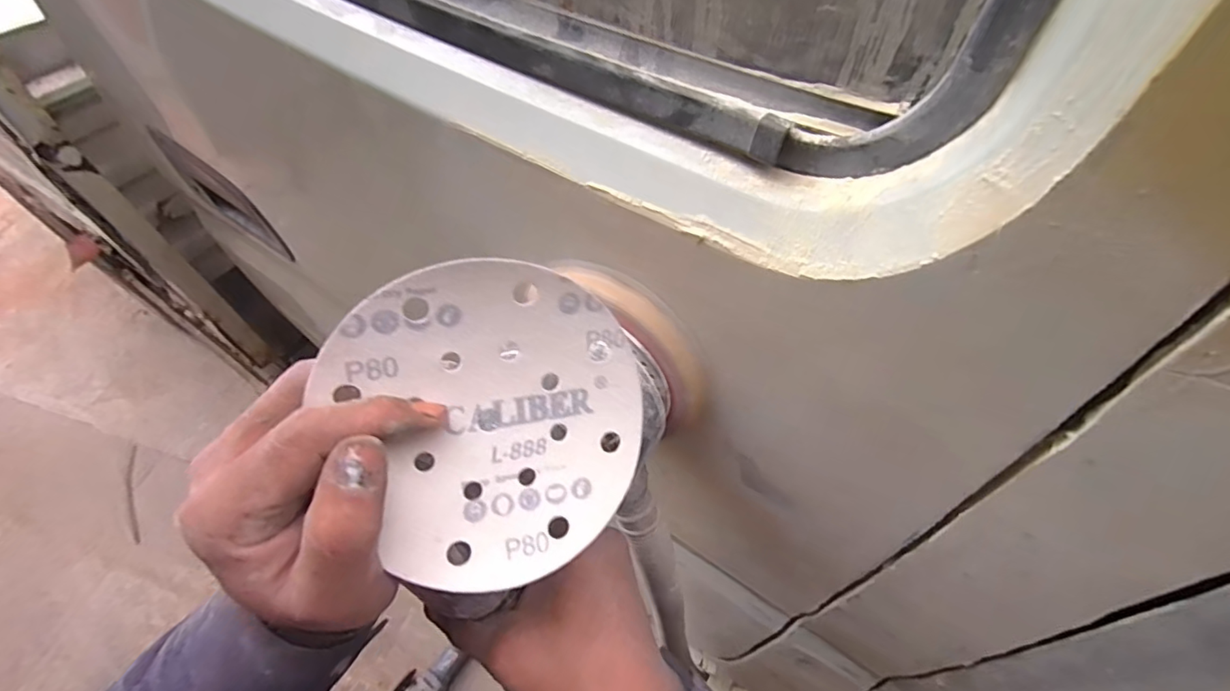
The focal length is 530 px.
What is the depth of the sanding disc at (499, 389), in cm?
23.7
